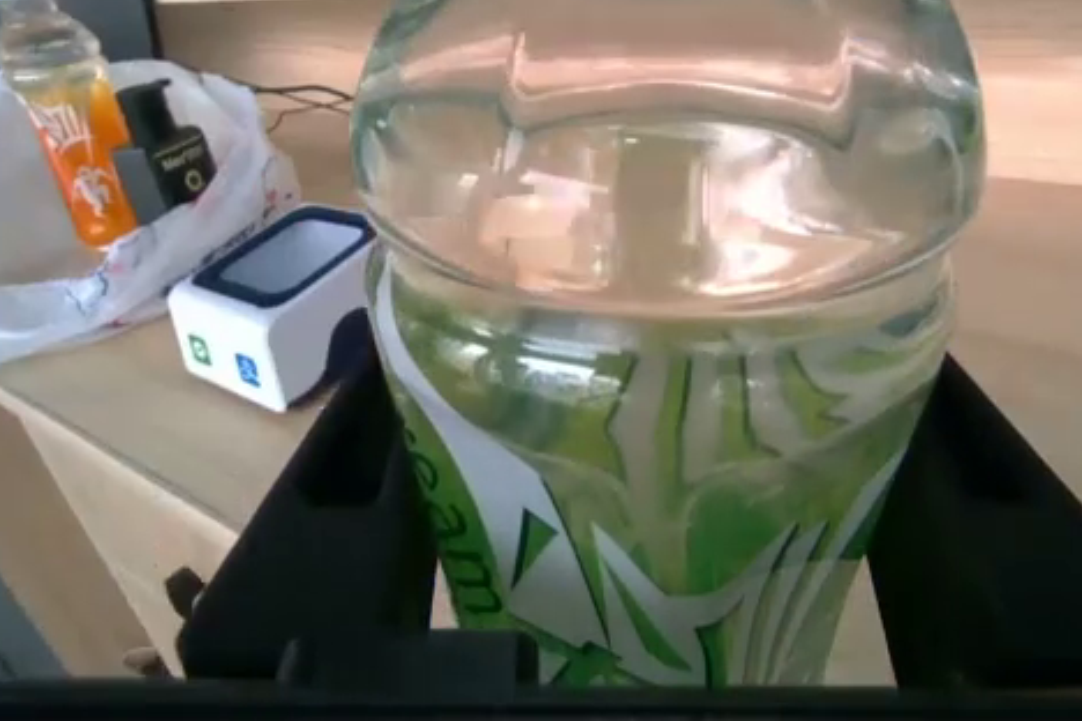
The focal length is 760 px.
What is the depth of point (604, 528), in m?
0.077
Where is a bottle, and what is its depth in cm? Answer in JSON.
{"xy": [47, 49], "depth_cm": 53.9}
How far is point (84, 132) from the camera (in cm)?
56.8
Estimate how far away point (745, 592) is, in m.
0.081
